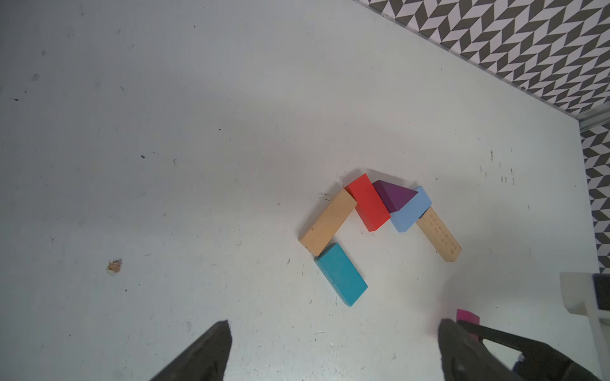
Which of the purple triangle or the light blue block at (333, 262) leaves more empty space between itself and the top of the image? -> the light blue block
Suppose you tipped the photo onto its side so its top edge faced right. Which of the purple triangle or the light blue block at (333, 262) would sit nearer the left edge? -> the light blue block
